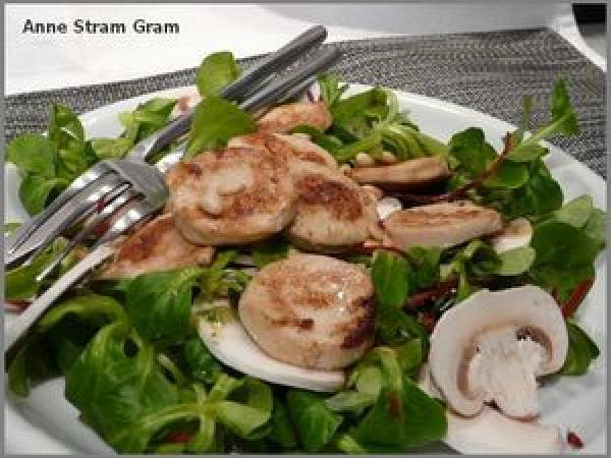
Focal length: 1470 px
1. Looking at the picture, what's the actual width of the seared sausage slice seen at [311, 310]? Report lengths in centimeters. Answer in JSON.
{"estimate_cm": 4.8}
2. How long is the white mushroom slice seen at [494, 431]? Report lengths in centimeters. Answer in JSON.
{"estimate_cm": 5.4}
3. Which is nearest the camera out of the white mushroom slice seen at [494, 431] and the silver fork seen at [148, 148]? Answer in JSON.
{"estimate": "white mushroom slice"}
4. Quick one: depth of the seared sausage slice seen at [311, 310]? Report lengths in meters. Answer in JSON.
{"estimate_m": 0.524}
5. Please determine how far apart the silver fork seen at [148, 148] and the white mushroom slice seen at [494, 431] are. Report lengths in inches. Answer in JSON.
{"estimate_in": 8.2}
